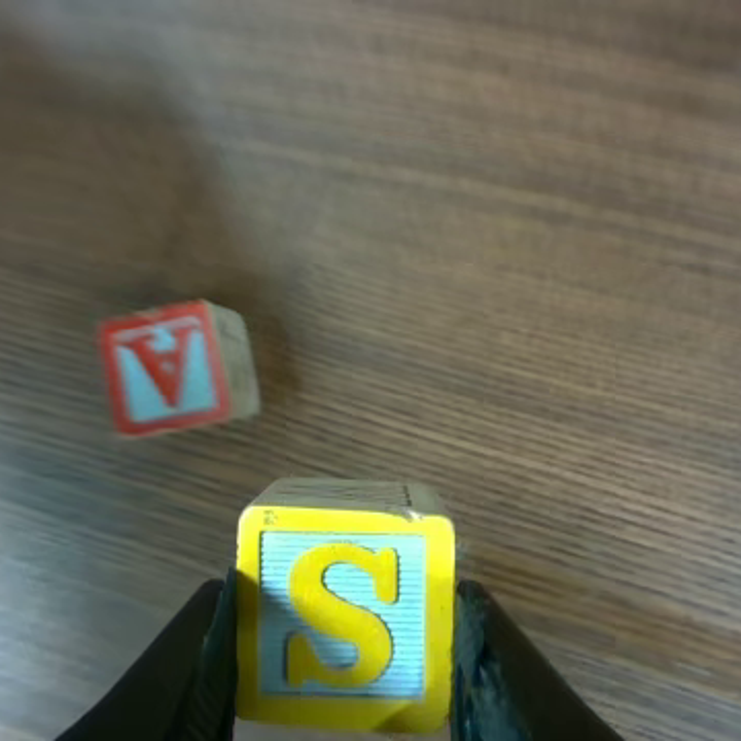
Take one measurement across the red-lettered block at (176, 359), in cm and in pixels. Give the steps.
Physical size ≈ 3.0 cm
Endpoints: (167, 308), (190, 427)
Apparent size = √((190 - 167)² + (427 - 308)²) = 121 px
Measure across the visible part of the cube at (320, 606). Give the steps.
Physical size ≈ 2.8 cm
Endpoints: (239, 606), (451, 606)
Apparent size = 451 - 239 = 212 px
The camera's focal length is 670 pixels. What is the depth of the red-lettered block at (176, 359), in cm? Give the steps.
Distance from the camera = focal length · physical size / apparent size = 670 · 3.0 / 121 = 16.6 cm
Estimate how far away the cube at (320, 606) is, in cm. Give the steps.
Distance from the camera = focal length · physical size / apparent size = 670 · 2.8 / 212 = 8.8 cm
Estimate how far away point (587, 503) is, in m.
0.180
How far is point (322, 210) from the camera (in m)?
0.191
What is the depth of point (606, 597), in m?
0.178
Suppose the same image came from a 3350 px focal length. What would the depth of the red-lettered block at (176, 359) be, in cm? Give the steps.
Distance from the camera = focal length · physical size / apparent size = 3350 · 3.0 / 121 = 83.1 cm
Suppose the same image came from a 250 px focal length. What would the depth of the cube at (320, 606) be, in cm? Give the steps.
Distance from the camera = focal length · physical size / apparent size = 250 · 2.8 / 212 = 3.3 cm
